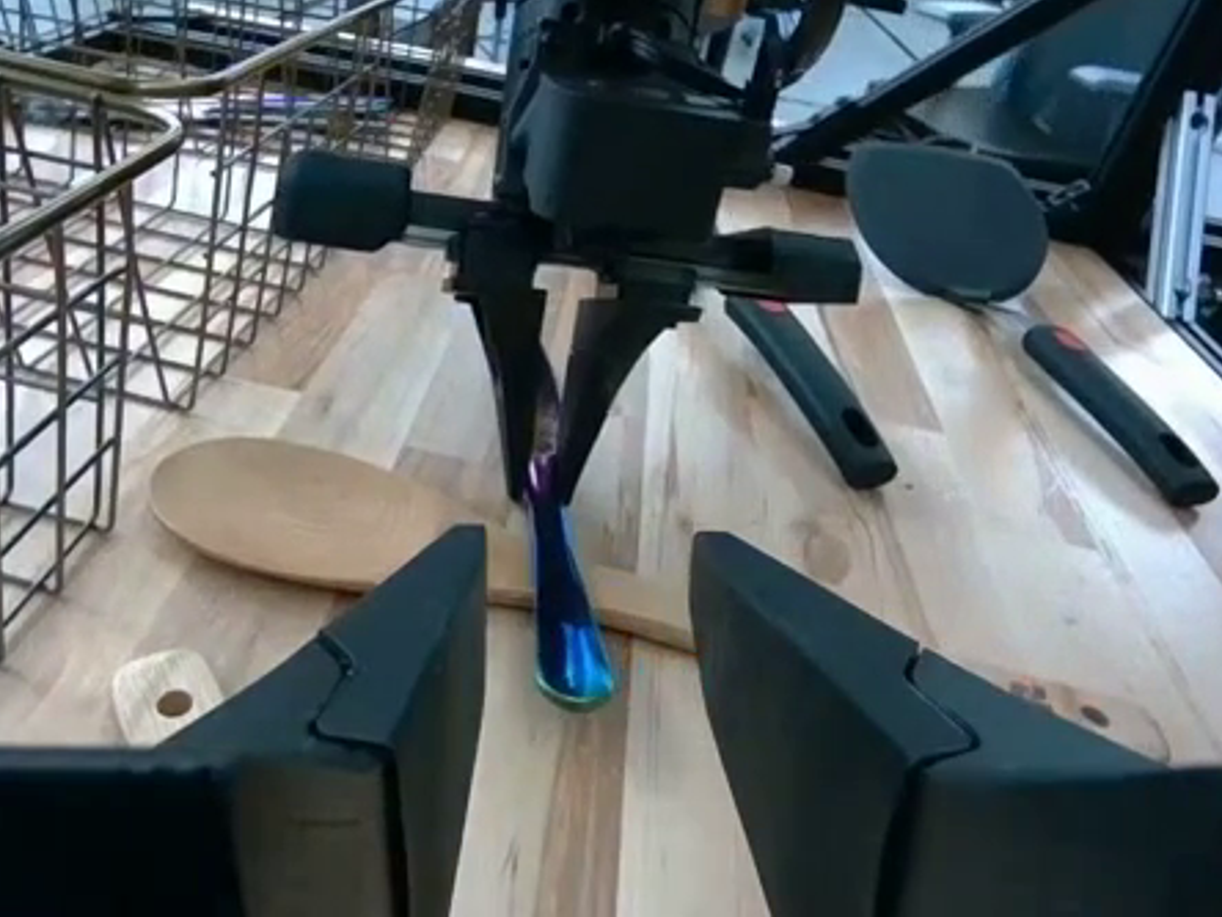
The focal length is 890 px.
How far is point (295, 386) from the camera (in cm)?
36.1
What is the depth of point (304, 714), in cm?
6.3
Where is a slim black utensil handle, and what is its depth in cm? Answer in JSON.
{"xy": [1171, 464], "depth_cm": 38.3}
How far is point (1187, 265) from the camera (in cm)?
56.6
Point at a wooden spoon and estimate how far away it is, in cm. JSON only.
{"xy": [282, 508], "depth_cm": 29.2}
